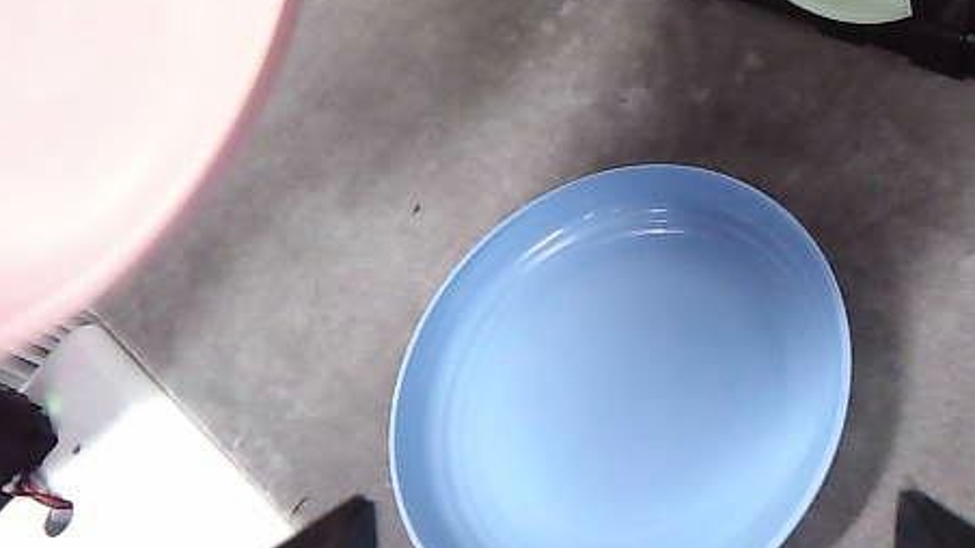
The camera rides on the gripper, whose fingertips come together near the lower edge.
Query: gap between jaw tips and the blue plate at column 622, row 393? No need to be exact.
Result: 0.28 meters
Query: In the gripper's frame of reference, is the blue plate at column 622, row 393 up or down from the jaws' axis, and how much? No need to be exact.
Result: down by 0.11 meters
